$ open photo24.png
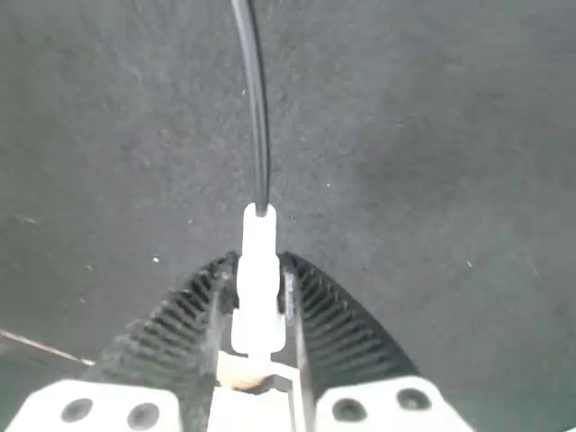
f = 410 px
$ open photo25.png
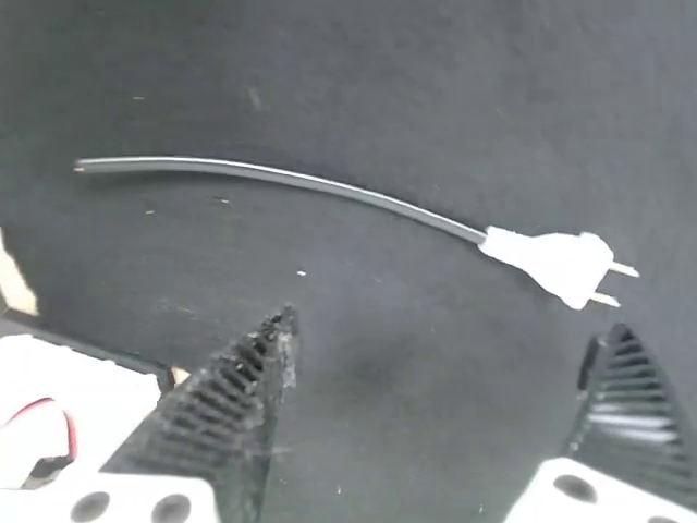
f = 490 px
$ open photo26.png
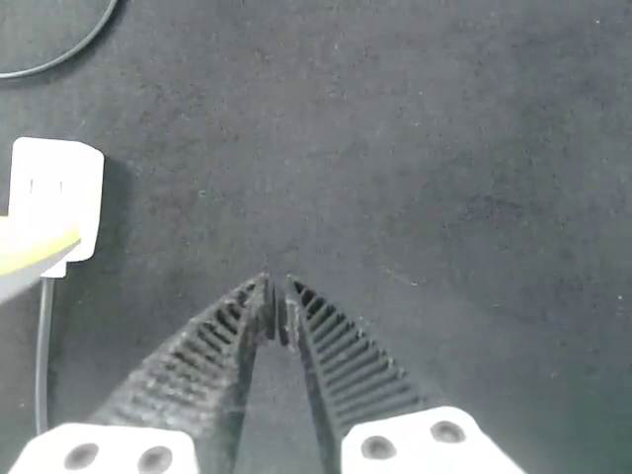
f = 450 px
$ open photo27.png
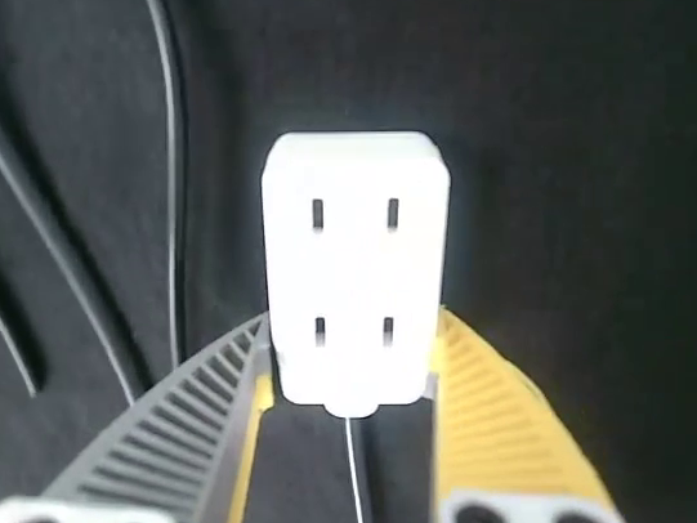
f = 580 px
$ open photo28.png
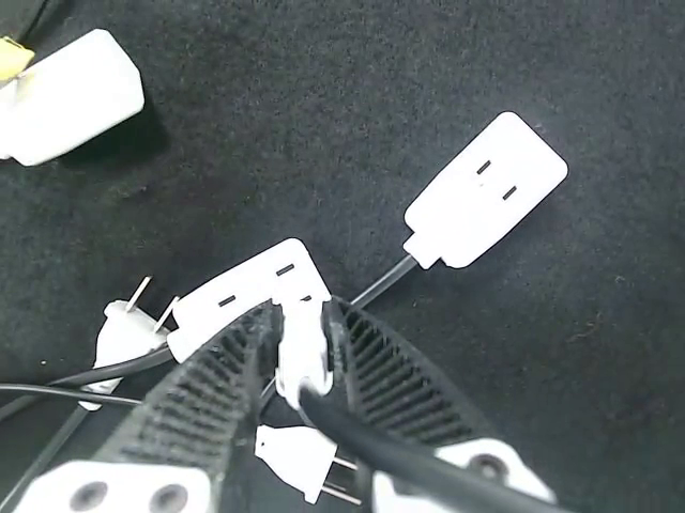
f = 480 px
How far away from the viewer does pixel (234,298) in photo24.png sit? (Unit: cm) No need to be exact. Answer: around 12 cm
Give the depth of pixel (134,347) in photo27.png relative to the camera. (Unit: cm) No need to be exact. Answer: around 13 cm
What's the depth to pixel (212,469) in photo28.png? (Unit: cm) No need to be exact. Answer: around 8 cm
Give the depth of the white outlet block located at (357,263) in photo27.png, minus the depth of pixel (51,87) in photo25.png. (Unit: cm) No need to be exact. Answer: -5 cm
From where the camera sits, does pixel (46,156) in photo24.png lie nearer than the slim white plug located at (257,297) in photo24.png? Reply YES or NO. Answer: NO
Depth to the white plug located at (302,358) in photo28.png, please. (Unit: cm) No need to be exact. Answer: around 12 cm
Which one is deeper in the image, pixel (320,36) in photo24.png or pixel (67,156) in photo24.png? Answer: pixel (67,156) in photo24.png
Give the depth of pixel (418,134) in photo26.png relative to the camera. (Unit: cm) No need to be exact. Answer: around 20 cm
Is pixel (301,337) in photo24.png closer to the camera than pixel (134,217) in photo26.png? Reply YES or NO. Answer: YES
